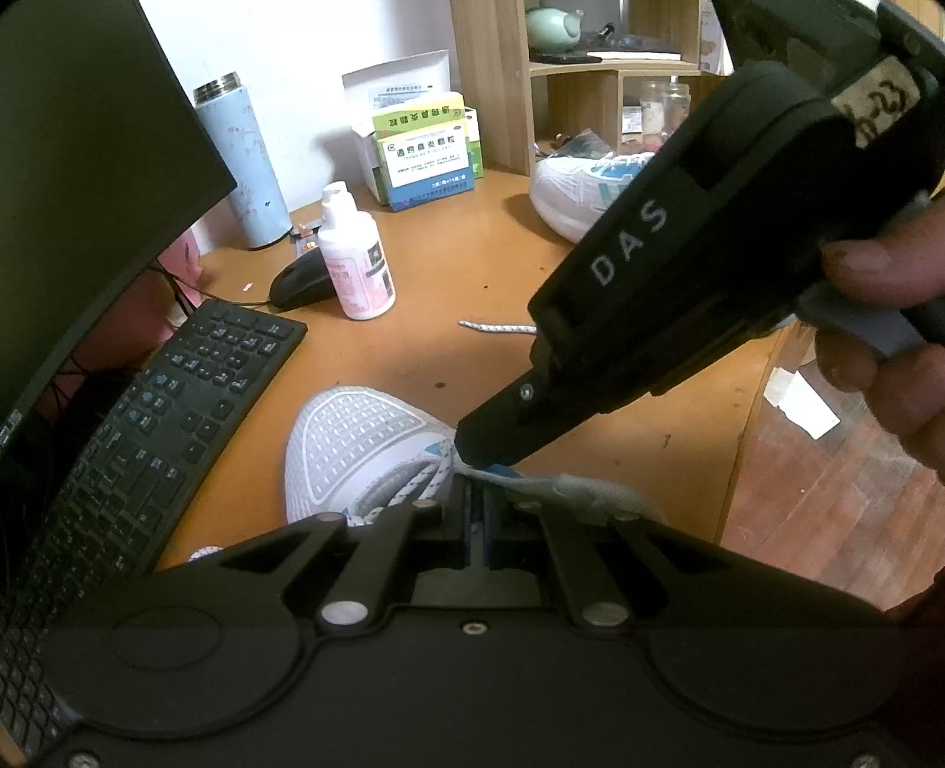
[request] Farther one, the white bottle @ x=349, y=241 or the sneaker @ x=572, y=190?
a) the sneaker
b) the white bottle
[reply] a) the sneaker
[request] How much distance separates the camera from the keyboard @ x=116, y=510?
a) 46.5 cm
b) 21.4 cm
c) 9.8 cm
d) 4.5 cm
[reply] b) 21.4 cm
[request] open gripper how much for the white bottle @ x=349, y=241?
a) 4.2 cm
b) 19.1 cm
c) 2.0 cm
d) 9.0 cm
[reply] a) 4.2 cm
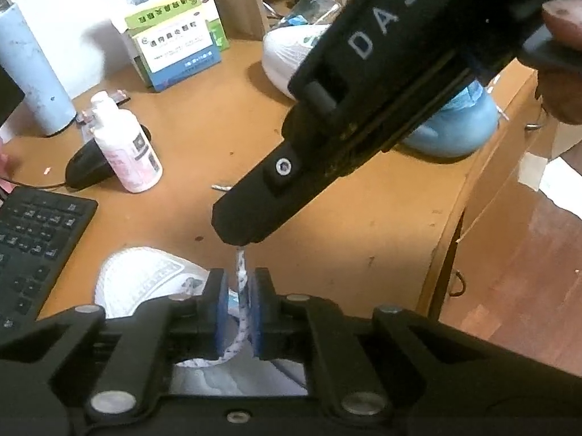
[request] How much distance separates the camera from the white bottle @ x=117, y=131?
a) 25.9 cm
b) 38.3 cm
[reply] b) 38.3 cm
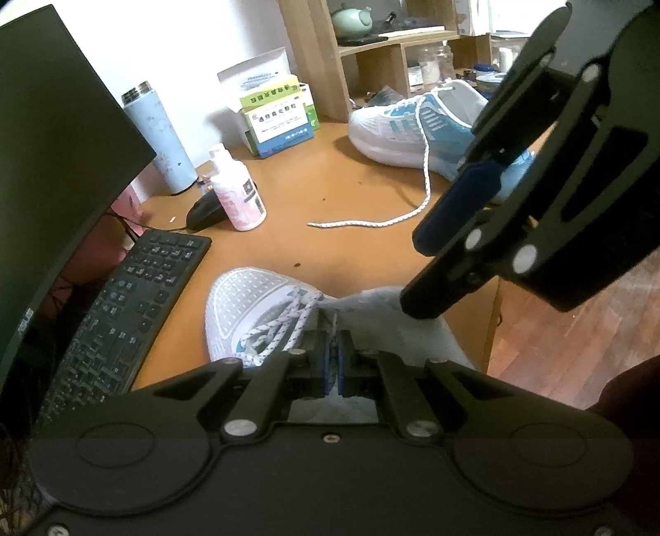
[request] How much distance separates the camera from the shoe @ x=386, y=135?
a) 55.0 cm
b) 36.2 cm
c) 83.7 cm
[reply] b) 36.2 cm
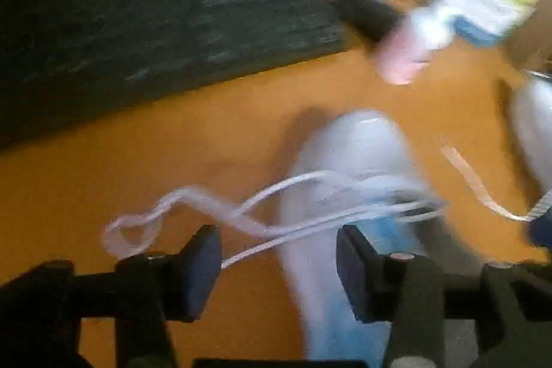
[request] How much distance separates the camera from the white bottle @ x=406, y=49?
a) 9.2 cm
b) 19.7 cm
c) 42.4 cm
[reply] c) 42.4 cm
